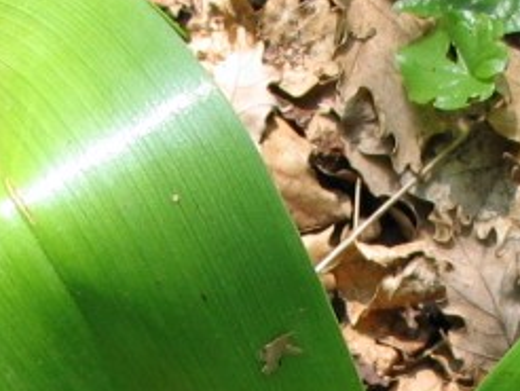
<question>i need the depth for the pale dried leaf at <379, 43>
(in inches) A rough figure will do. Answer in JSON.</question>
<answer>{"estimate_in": 24}</answer>
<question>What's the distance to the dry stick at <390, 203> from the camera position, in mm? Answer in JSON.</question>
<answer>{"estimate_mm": 596}</answer>
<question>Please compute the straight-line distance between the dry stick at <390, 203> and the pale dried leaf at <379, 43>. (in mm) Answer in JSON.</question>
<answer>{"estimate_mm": 63}</answer>
